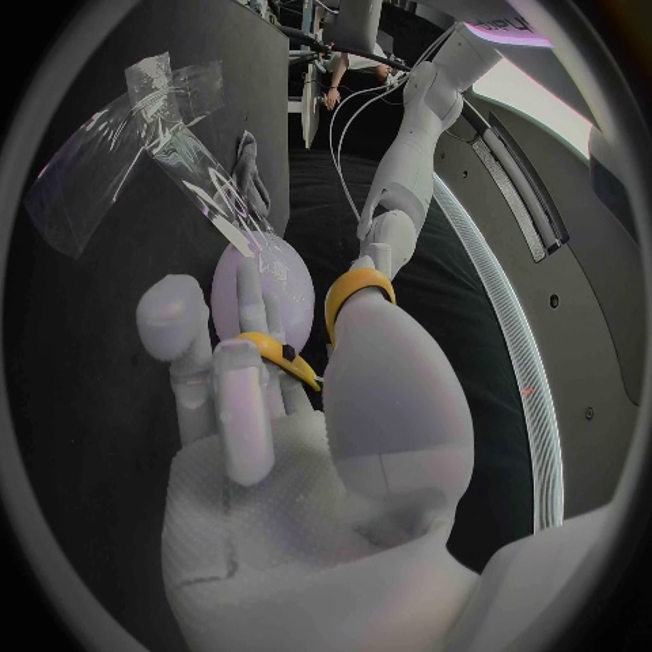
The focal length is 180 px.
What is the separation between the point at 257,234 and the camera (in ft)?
0.66

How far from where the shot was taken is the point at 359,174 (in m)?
1.82

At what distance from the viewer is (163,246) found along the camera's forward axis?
5.60 inches

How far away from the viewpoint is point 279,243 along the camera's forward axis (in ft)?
0.74

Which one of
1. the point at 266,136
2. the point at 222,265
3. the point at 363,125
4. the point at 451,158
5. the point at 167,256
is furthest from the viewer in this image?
the point at 363,125

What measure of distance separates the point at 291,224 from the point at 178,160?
121.6cm

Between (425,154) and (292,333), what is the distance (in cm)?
32.7

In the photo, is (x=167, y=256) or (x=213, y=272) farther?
(x=213, y=272)

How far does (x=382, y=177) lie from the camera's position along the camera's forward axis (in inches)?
10.29

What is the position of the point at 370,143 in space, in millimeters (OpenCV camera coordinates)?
(702, -2080, 2057)

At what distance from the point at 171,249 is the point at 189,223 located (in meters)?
0.04

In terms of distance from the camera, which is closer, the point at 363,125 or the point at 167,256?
the point at 167,256

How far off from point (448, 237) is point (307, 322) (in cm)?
194.2

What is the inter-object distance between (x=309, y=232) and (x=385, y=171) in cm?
102.8

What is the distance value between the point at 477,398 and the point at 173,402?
1360 millimetres

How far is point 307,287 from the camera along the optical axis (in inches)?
9.94

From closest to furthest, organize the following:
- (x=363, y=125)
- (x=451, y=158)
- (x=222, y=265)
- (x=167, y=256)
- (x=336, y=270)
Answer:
1. (x=167, y=256)
2. (x=222, y=265)
3. (x=336, y=270)
4. (x=451, y=158)
5. (x=363, y=125)

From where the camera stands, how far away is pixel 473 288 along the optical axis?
1.24 meters

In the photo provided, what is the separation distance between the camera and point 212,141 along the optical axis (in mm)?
180

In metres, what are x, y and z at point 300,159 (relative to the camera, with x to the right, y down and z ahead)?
(-0.240, -1.613, 1.866)

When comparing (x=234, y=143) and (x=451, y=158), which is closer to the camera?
(x=234, y=143)

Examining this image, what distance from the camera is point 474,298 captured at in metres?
1.19

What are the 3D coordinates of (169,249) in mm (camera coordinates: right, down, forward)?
(-164, -66, 151)
